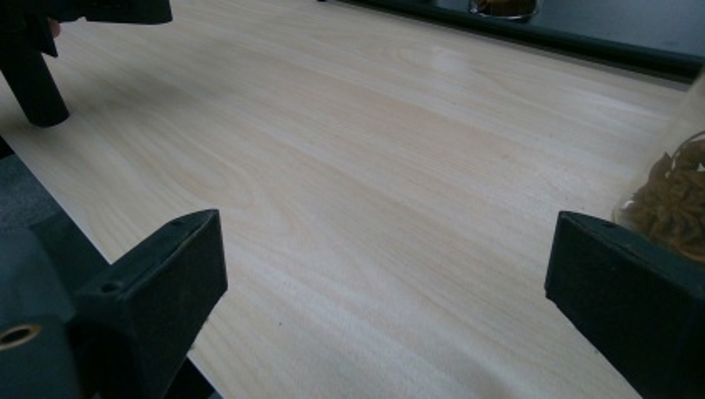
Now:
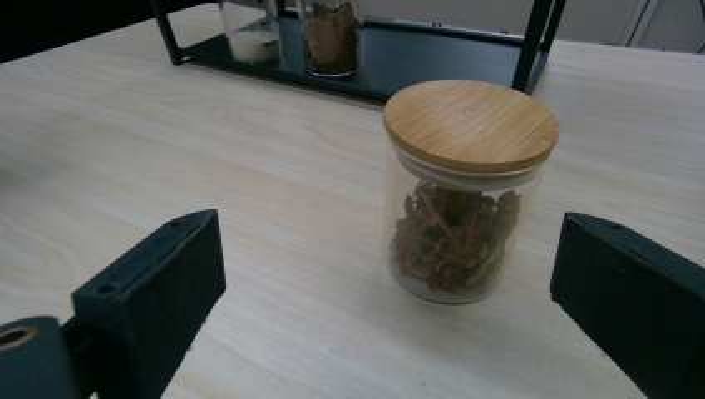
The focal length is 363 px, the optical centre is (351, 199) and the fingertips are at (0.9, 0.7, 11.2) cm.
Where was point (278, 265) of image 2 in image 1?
[477, 217]
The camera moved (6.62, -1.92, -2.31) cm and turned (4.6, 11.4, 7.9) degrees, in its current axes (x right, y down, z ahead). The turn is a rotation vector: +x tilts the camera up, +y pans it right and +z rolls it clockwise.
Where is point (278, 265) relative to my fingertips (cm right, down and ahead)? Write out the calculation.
Match in image 1: (477, 217)
Lens distortion: small
Without the rotation = (477, 217) rotated by (-4.6, -11.4, -7.9) degrees = (404, 233)
Disparity in x = 404 - 278 = 126 px
Pixels from centre = 404 - 351 = 53 px
Depth = (focal length * move right - pixels from centre * move ahead) / disparity = (363 * 6.62 - 53 * (-2.31)) / 126 = (2403.06 - (-122.43)) / 126 = 2525.49 / 126 = 20.0 cm
Right of the camera = (x - centre x) * depth / focal length = (278 - 351) * 20.0 / 363 = -4.0 cm
Down from the camera = (y - centre y) * depth / focal length = (265 - 199) * 20.0 / 363 = 3.6 cm
Offset = (right, down, depth) - fingertips = (-4.0, 3.6, 20.0) - (0.9, 0.7, 11.2) = (-4.9, 2.9, 8.8) cm
Between the fingers? no
